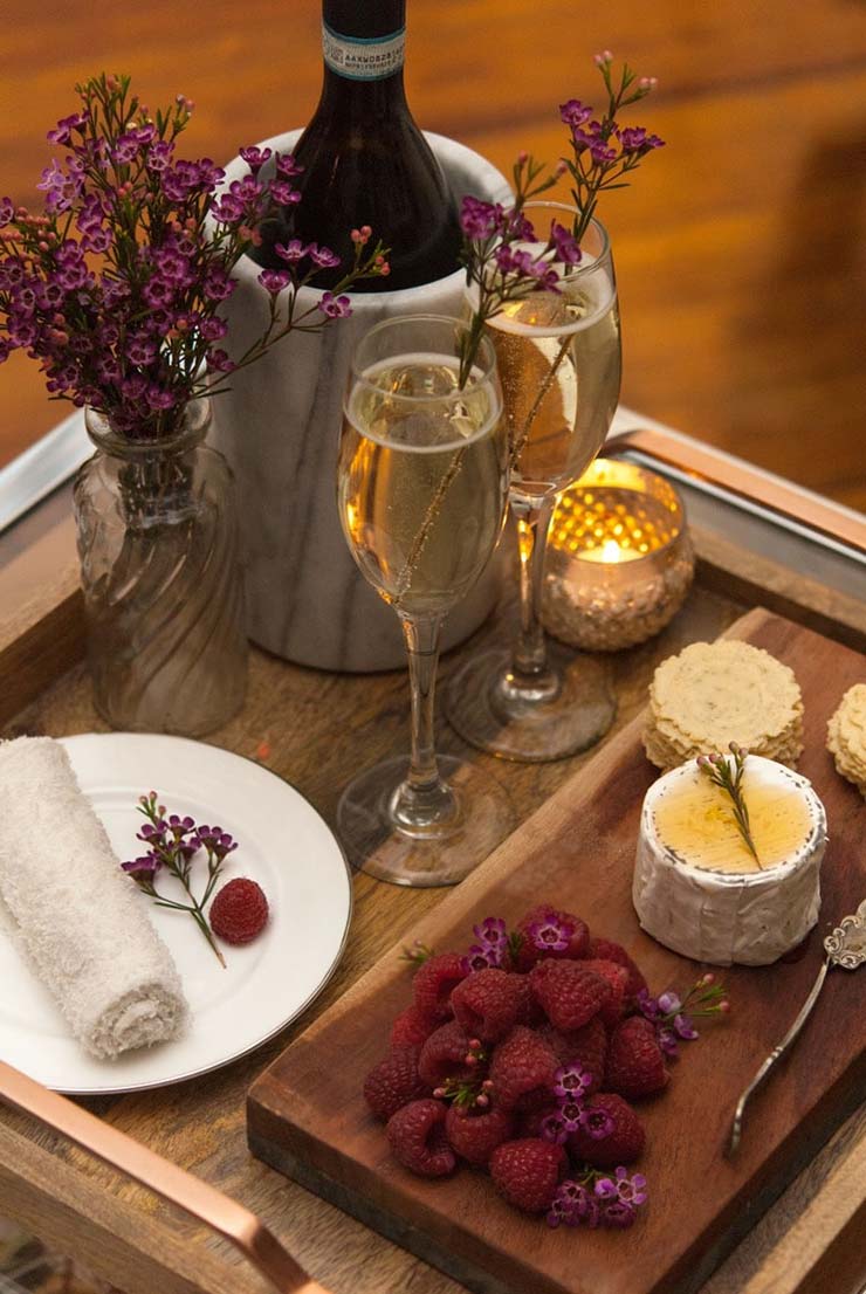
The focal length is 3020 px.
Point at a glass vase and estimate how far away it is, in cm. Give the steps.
Position in the image: (162, 578)
Edges: (146, 436), (174, 731)
Span in the image = sqrt((174 - 146)^2 + (731 - 436)^2) = 296 px
Physical span: about 11.1 cm
Depth = focal length * physical span / span in the image = 3020 * 11.1 / 296 = 113.2 cm
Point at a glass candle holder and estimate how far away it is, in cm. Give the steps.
Position in the image: (617, 558)
Edges: (595, 649), (637, 466)
Span in the image = sqrt((637 - 595)^2 + (649 - 466)^2) = 188 px
Physical span: about 7.4 cm
Depth = focal length * physical span / span in the image = 3020 * 7.4 / 188 = 118.9 cm
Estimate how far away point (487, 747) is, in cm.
117.0
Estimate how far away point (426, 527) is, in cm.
100.0
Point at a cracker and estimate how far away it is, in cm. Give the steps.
Position in the image: (724, 699)
Edges: (650, 693), (802, 706)
Span in the image = sqrt((802 - 650)^2 + (706 - 693)^2) = 153 px
Physical span: about 5.5 cm
Depth = focal length * physical span / span in the image = 3020 * 5.5 / 153 = 108.6 cm
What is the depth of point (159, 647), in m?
1.15
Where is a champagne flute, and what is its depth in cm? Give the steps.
Position in the image: (423, 576)
Edges: (423, 316), (423, 882)
Span in the image = 882 - 316 = 566 px
Physical span: about 18.9 cm
Depth = focal length * physical span / span in the image = 3020 * 18.9 / 566 = 100.8 cm
